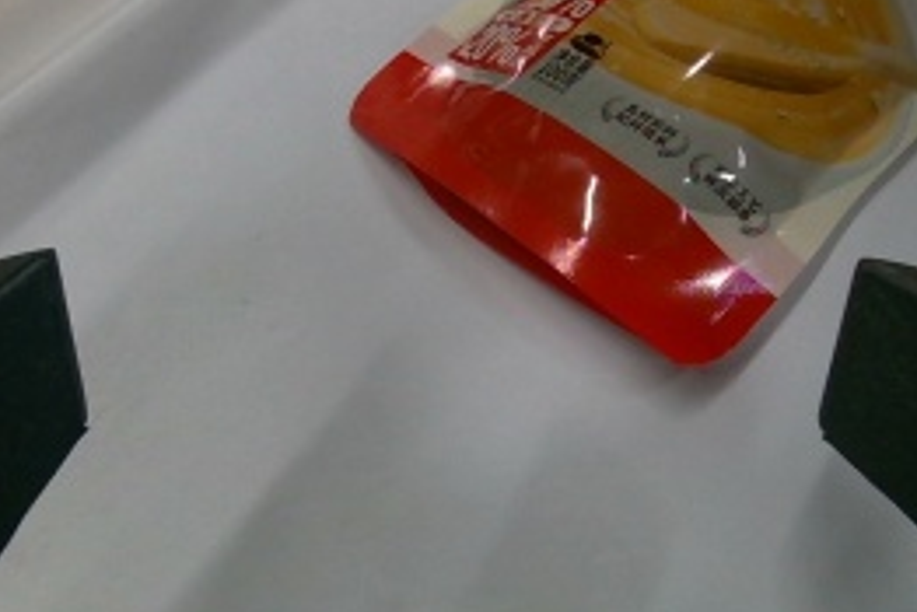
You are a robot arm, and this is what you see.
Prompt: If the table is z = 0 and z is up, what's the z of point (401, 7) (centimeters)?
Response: 0.0 centimetres

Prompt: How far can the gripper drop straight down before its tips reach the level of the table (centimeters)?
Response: 2.1 centimetres

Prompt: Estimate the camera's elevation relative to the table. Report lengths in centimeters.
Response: 12.4 centimetres

